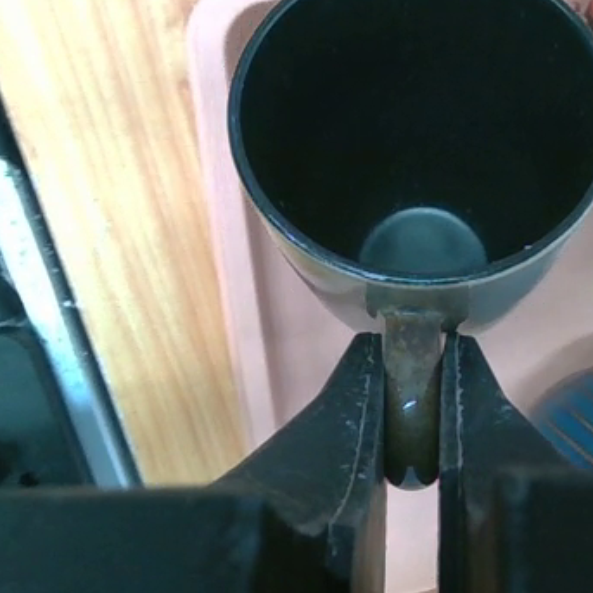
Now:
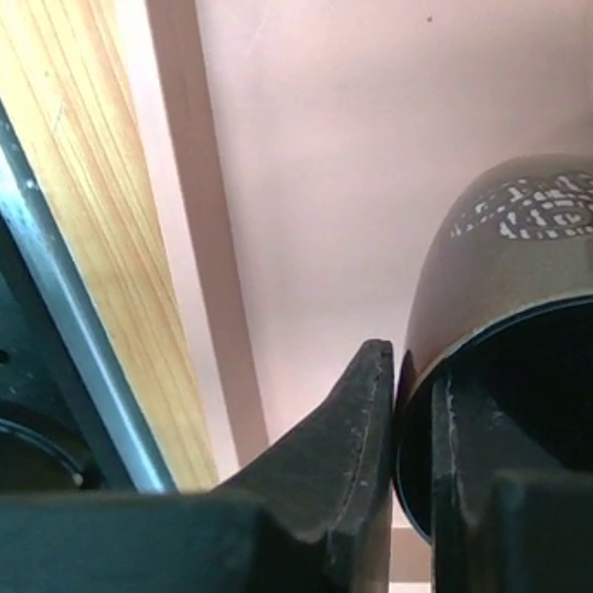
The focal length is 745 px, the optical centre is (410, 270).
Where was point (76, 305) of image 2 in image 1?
[103, 419]
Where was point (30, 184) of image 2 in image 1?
[68, 303]
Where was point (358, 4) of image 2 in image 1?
hidden
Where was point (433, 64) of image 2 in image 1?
hidden
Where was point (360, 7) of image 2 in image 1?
hidden
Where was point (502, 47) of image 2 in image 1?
hidden
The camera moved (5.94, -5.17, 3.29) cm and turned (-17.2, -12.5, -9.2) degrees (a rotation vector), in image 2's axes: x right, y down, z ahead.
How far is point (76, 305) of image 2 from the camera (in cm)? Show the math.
Same point in image 1: (103, 419)
Lens distortion: small
Without the rotation = (103, 419) rotated by (17.2, 12.5, 9.2) degrees = (281, 156)
Parallax in x = 281 - 76 = 205 px
Pixels from centre = 281 - 410 = -129 px
Depth = (focal length * move right - pixels from centre * move ahead) / parallax = (745 * 5.94 - (-129) * 3.29) / 205 = (4425.3 - (-424.41)) / 205 = 4849.71 / 205 = 23.7 cm
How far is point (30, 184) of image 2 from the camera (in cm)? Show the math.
Same point in image 1: (68, 303)
Lens distortion: small
Without the rotation = (68, 303) rotated by (17.2, 12.5, 9.2) degrees = (257, 39)
Parallax in x = 257 - 30 = 227 px
Pixels from centre = 257 - 410 = -153 px
Depth = (focal length * move right - pixels from centre * move ahead) / parallax = (745 * 5.94 - (-153) * 3.29) / 227 = (4425.3 - (-503.37)) / 227 = 4928.67 / 227 = 21.7 cm
